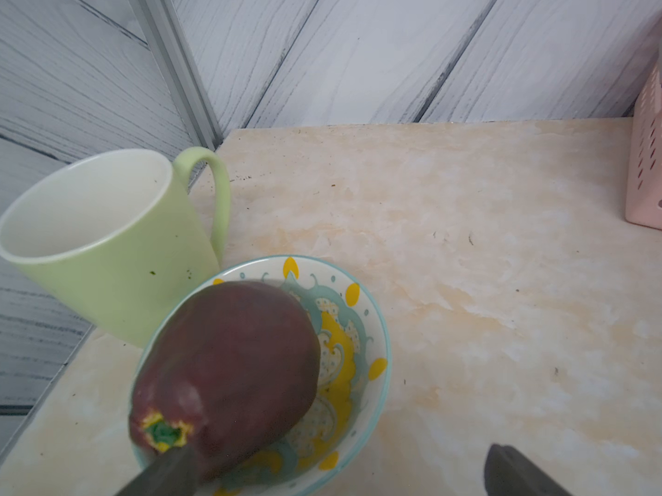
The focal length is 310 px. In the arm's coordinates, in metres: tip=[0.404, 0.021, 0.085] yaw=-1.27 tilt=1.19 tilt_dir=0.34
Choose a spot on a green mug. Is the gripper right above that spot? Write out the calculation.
Green mug: at (107, 253)
Spot straight below the gripper: (333, 467)
Offset right in the image ≈ -0.086 m
Offset up in the image ≈ 0.062 m
Image right, in the arm's axes = (cos(yaw), sin(yaw)) = (cos(-1.27), sin(-1.27)) = (0.296, -0.955)
Image up, in the arm's axes = (-sin(yaw), cos(yaw)) = (0.955, 0.296)
Move = offset right × image right + offset up × image up = -0.086 × (0.296, -0.955) + 0.062 × (0.955, 0.296) = (0.034, 0.100) m
New position = tip + move = (0.404, 0.021) + (0.034, 0.100) = (0.438, 0.121) m
Length of the move = √(0.034² + 0.100²) = 0.106 m
Lined up (within 0.02 m)? 0.106 ≥ 0.02, so no
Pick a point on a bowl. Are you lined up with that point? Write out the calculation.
Bowl: at (360, 320)
Spot straight below the gripper: (333, 467)
Offset right in the image ≈ 0.015 m
Offset up in the image ≈ 0.059 m
Image right, in the arm's axes = (cos(yaw), sin(yaw)) = (cos(-1.27), sin(-1.27)) = (0.296, -0.955)
Image up, in the arm's axes = (-sin(yaw), cos(yaw)) = (0.955, 0.296)
Move = offset right × image right + offset up × image up = 0.015 × (0.296, -0.955) + 0.059 × (0.955, 0.296) = (0.061, 0.003) m
New position = tip + move = (0.404, 0.021) + (0.061, 0.003) = (0.465, 0.024) m
Length of the move = √(0.061² + 0.003²) = 0.061 m
Lined up (within 0.02 m)? 0.061 ≥ 0.02, so no
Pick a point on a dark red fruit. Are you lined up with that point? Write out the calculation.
Dark red fruit: at (231, 368)
Spot straight below the gripper: (333, 467)
Offset right in the image ≈ -0.033 m
Offset up in the image ≈ 0.023 m
Image right, in the arm's axes = (cos(yaw), sin(yaw)) = (cos(-1.27), sin(-1.27)) = (0.296, -0.955)
Image up, in the arm's axes = (-sin(yaw), cos(yaw)) = (0.955, 0.296)
Move = offset right × image right + offset up × image up = -0.033 × (0.296, -0.955) + 0.023 × (0.955, 0.296) = (0.012, 0.038) m
New position = tip + move = (0.404, 0.021) + (0.012, 0.038) = (0.416, 0.059) m
Length of the move = √(0.012² + 0.038²) = 0.040 m
Lined up (within 0.02 m)? 0.040 ≥ 0.02, so no
